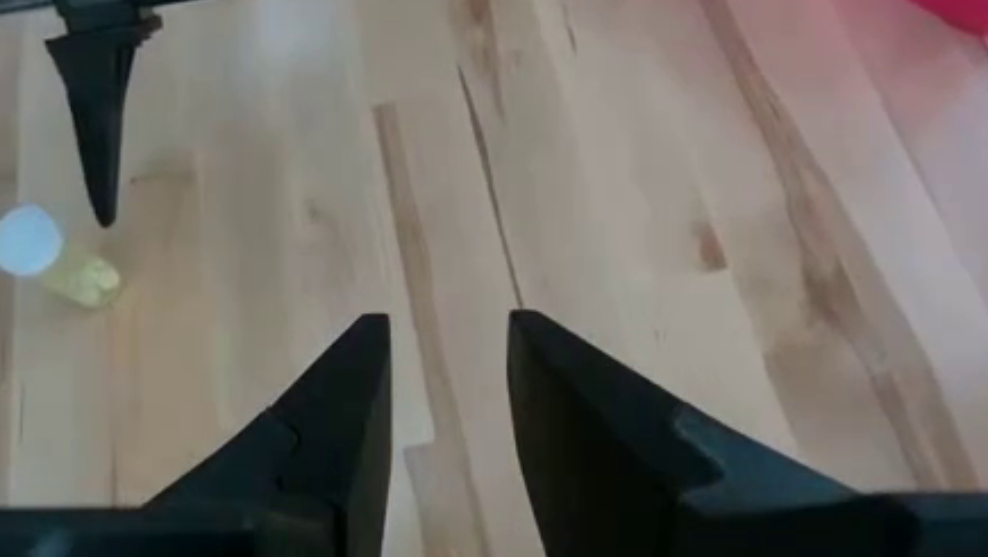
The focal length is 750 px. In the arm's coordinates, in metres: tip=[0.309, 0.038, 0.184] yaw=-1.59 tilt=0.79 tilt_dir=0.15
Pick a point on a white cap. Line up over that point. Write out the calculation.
White cap: pixel (26, 242)
Where the gripper would land: (505, 478)
Gap right in the picture ≈ -0.172 m
Gap up in the picture ≈ 0.079 m
Picture right, in the arm's axes = (cos(yaw), sin(yaw)) = (cos(-1.59), sin(-1.59)) = (-0.019, -1.000)
Picture up, in the arm's axes = (-sin(yaw), cos(yaw)) = (1.000, -0.019)
Move = gap right × picture right + gap up × picture up = -0.172 × (-0.019, -1.000) + 0.079 × (1.000, -0.019) = (0.082, 0.170) m
Goal = tip + move = (0.309, 0.038) + (0.082, 0.170) = (0.391, 0.208) m
Distance to move = √(0.082² + 0.170²) = 0.189 m
Lined up before the move (within 0.02 m)? 0.189 ≥ 0.02, so no
